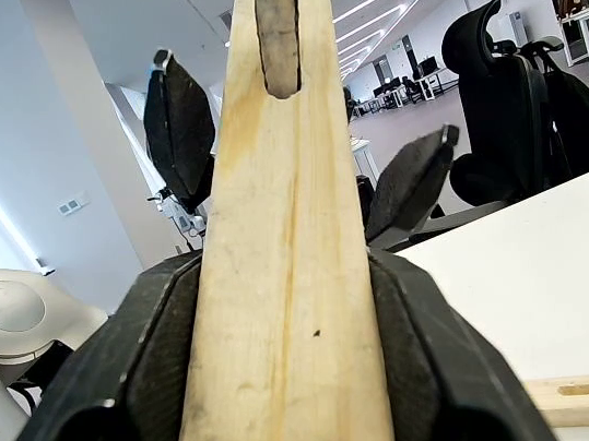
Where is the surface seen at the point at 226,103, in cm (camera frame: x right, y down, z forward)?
(-2.1, -3.6, 10.5)

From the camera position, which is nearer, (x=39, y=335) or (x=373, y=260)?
(x=373, y=260)

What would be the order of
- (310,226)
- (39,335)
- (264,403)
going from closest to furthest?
(264,403) → (310,226) → (39,335)

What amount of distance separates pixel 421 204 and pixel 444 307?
0.05 metres

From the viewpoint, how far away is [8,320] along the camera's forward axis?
205 mm

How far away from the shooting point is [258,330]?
7.1cm

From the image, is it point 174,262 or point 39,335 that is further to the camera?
point 39,335

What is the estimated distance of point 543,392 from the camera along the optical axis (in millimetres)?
273

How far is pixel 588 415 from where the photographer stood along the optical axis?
260 millimetres

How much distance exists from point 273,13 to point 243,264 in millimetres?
71

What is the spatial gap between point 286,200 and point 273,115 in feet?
0.10

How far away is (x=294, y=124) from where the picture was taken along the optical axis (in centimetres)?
10.1

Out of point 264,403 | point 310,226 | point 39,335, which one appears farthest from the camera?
point 39,335

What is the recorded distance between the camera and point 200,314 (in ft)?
0.24

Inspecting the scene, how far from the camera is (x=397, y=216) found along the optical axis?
0.356 ft

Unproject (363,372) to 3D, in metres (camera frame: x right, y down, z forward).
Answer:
(0.014, 0.031, 0.067)

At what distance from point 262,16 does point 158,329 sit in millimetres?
88

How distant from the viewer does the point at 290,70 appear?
4.07 inches

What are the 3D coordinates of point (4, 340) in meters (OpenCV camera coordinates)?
(-0.179, 0.074, 0.198)

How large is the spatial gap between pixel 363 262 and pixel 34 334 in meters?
0.24

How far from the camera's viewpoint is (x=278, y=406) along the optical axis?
0.211 ft

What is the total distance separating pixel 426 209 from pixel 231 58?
81 millimetres
